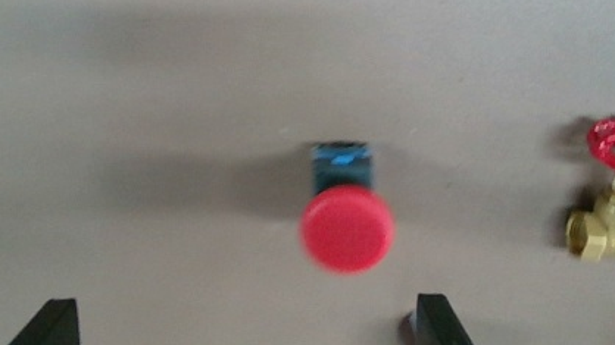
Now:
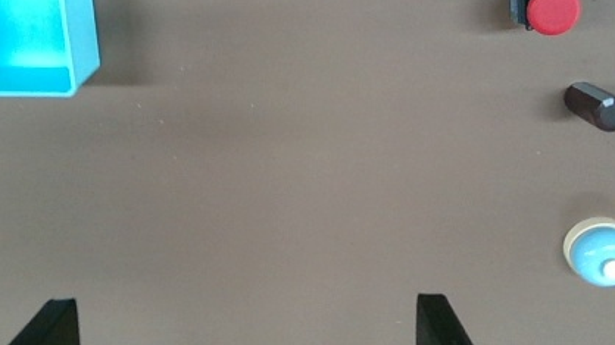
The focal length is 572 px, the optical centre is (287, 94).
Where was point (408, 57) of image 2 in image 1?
[153, 243]
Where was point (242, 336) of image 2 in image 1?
out of view
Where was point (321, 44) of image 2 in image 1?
[16, 208]
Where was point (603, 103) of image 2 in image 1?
out of view
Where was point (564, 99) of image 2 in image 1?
[398, 331]
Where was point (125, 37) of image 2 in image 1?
out of view
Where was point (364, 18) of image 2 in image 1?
[83, 174]
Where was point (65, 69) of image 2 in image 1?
out of view
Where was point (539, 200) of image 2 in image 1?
out of view
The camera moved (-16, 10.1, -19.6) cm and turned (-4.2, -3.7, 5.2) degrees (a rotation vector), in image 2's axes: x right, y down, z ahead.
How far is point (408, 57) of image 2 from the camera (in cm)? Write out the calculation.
In image 1: (153, 243)
Lens distortion: small
Without the rotation = (153, 243) rotated by (4.2, 3.7, -5.2) degrees = (205, 207)
Disparity in x = 205 - 408 = -203 px
Pixels from centre = 205 - 287 = -82 px
Depth = (focal length * move right - pixels from centre * move ahead) / disparity = (572 * (-16) - (-82) * (-19.6)) / (-203) = (-9152 - 1607.2) / (-203) = -10759.2 / (-203) = 53.0 cm
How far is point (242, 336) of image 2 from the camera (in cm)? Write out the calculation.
In image 1: out of view, so can't triangulate
Estimated depth: about 64.3 cm
